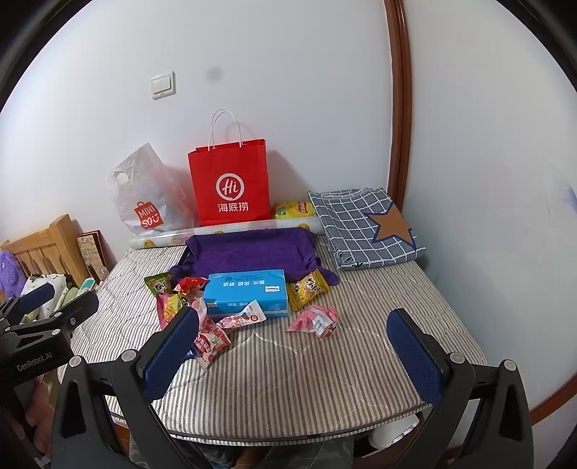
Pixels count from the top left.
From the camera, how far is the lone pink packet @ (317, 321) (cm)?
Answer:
Approximately 34 cm.
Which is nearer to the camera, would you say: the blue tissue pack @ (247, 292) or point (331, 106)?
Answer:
The blue tissue pack @ (247, 292).
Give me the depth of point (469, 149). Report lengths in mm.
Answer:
Approximately 385 mm.
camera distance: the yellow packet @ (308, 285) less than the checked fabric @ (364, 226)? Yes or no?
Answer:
Yes.
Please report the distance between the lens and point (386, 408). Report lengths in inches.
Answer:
Approximately 9 in.
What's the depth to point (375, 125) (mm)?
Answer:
Approximately 660 mm.
